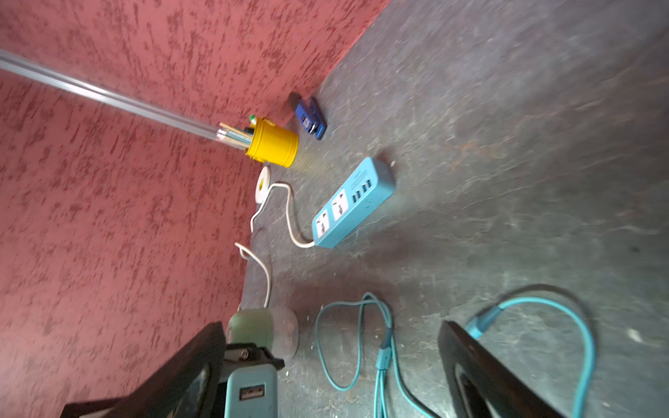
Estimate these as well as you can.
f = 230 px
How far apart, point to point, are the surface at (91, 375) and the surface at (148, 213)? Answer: approx. 41.6 centimetres
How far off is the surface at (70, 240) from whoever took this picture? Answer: approx. 63.6 centimetres
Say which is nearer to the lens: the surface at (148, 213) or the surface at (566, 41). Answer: the surface at (566, 41)
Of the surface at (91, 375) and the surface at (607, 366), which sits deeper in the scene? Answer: the surface at (91, 375)
